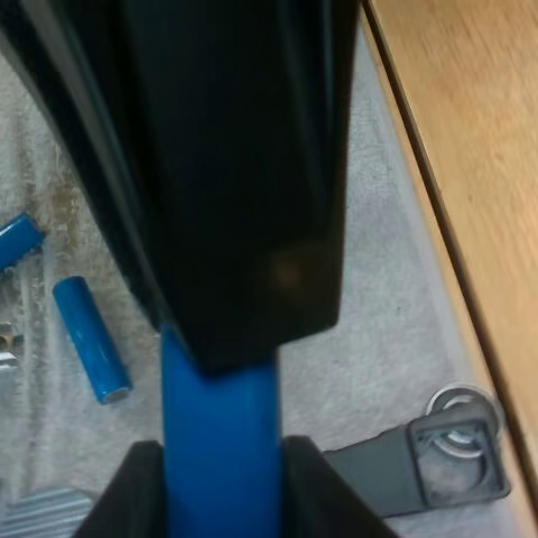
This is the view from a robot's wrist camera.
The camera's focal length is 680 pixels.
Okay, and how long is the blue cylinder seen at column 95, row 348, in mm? 66 millimetres
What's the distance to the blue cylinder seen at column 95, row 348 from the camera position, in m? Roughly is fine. 0.33 metres
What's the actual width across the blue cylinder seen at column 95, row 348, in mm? 17 millimetres
